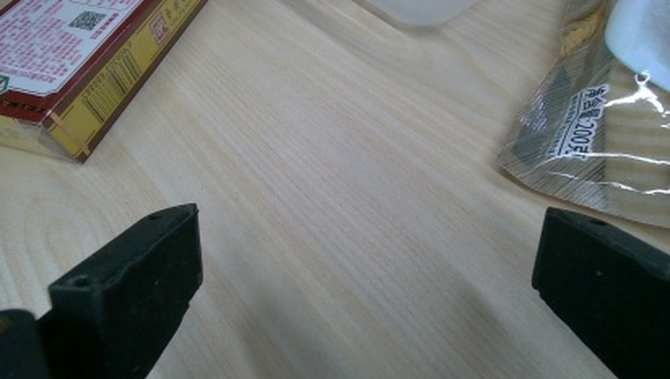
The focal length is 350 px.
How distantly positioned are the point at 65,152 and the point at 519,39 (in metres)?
0.208

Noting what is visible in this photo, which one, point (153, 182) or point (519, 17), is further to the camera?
point (519, 17)

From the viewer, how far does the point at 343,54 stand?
0.171m

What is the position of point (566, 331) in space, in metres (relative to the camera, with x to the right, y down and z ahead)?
(0.071, 0.043, 0.108)

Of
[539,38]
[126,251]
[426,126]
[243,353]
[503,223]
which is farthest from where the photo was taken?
[539,38]

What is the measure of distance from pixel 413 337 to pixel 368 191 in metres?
0.052

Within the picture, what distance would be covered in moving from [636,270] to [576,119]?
0.090 m

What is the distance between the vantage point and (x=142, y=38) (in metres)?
0.153

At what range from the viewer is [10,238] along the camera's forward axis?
0.404 ft

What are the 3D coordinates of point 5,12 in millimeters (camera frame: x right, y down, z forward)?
(-139, -75, 147)

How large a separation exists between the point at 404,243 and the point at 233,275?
59 millimetres

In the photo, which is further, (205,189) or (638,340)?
(205,189)

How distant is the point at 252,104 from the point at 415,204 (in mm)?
82

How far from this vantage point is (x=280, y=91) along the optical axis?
159 mm

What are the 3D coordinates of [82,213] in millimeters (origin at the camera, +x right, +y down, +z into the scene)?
(-93, 9, 128)

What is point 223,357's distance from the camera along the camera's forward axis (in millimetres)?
104

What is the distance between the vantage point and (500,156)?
139mm

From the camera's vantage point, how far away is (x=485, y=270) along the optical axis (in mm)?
117

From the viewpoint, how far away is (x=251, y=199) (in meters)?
0.131

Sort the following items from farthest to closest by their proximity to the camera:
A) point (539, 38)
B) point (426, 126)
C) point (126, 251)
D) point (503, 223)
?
point (539, 38) > point (426, 126) > point (503, 223) > point (126, 251)

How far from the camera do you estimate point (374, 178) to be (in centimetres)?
13.5

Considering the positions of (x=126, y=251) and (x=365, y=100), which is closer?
(x=126, y=251)

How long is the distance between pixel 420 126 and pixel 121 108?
12.8 cm
